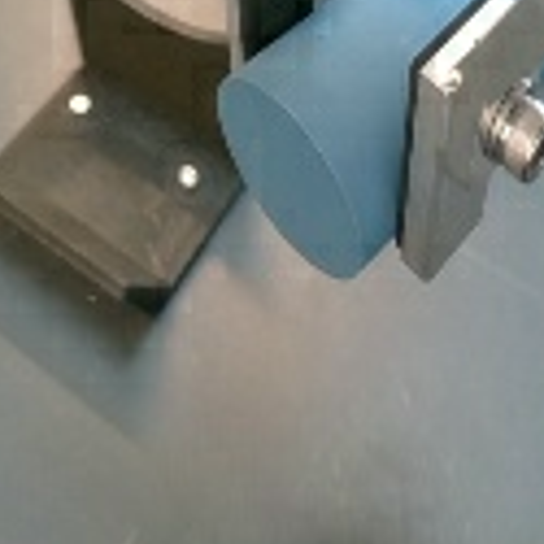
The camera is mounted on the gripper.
Does the spot at pixel <219, 302> lie farther from the camera than the spot at pixel <376, 224>? Format: JSON
Answer: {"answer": true}
closer to camera: the spot at pixel <237, 293> or the spot at pixel <389, 485>? Format: JSON
Answer: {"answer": "spot at pixel <389, 485>"}
Range to the spot at pixel <163, 6>, in centimetres? Format: JSON
Answer: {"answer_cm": 44.4}
Depth of the spot at pixel <254, 211> from the viewer, in centimetres? Format: JSON
Answer: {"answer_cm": 36.6}
Estimate the camera's range to the spot at pixel <280, 110>. (in centimetres) Format: JSON
Answer: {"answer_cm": 12.4}
